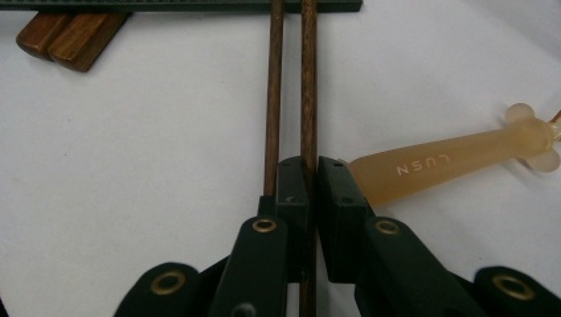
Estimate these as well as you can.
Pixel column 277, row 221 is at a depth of 6.7 centimetres.
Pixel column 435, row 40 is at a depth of 12.9 centimetres.
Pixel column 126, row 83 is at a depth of 13.1 centimetres.
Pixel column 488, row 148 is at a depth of 10.3 centimetres.
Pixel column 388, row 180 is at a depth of 9.7 centimetres.
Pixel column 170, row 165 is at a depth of 11.7 centimetres.
